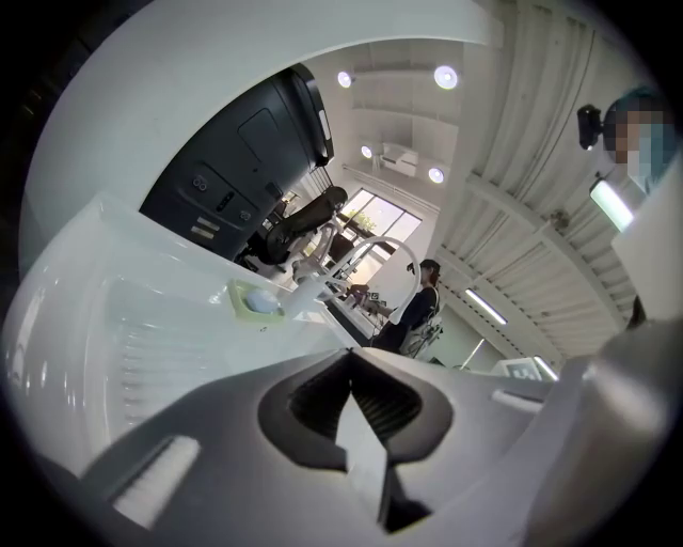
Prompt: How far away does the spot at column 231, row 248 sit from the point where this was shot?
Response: Roughly 0.623 meters.

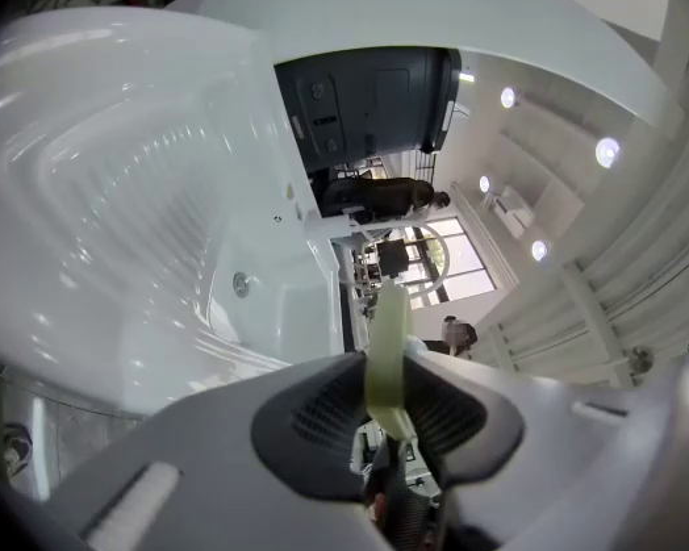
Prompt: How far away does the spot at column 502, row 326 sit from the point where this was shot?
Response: Roughly 2.631 meters.

